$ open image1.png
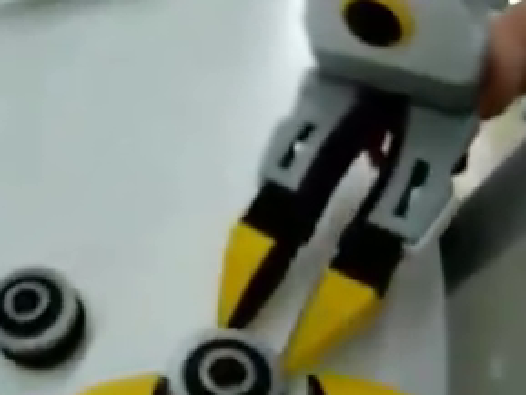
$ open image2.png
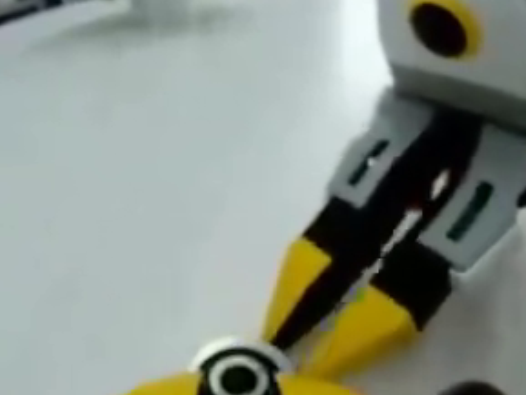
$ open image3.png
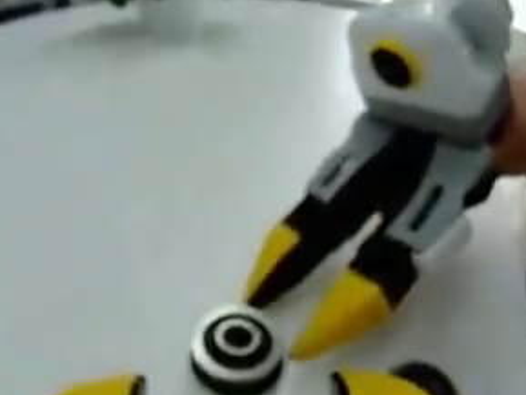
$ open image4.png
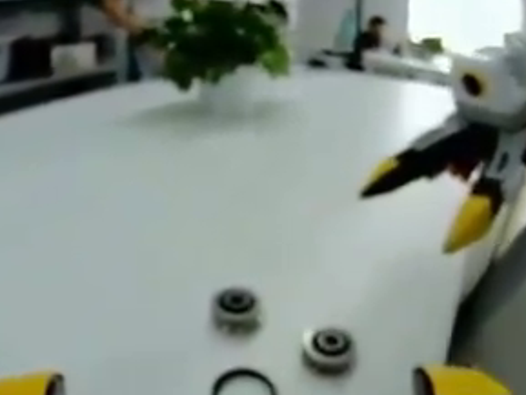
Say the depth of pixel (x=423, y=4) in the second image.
Maybe 111 millimetres.

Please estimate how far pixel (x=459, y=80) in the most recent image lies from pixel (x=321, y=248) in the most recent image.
About 231 millimetres.

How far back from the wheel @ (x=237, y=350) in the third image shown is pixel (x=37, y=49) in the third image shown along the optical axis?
I'd say 441 millimetres.

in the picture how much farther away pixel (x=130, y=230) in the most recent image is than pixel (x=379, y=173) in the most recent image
Pixel (x=130, y=230) in the most recent image is 93 millimetres farther back.

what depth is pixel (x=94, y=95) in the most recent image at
That's 1182 millimetres.

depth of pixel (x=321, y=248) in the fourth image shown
427 millimetres.

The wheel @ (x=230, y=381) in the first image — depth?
That's 129 millimetres.

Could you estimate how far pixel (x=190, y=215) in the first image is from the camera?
214 millimetres or so.

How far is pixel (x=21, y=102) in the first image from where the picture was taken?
Estimated at 289 millimetres.

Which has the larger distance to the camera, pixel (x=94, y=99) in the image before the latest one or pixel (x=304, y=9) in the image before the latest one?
Pixel (x=304, y=9) in the image before the latest one sits farther back.

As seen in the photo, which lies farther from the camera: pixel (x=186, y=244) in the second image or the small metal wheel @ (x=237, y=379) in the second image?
pixel (x=186, y=244) in the second image

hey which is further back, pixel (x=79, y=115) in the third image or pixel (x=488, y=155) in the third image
Pixel (x=79, y=115) in the third image.

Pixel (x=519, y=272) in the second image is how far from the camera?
It's about 195 millimetres away.

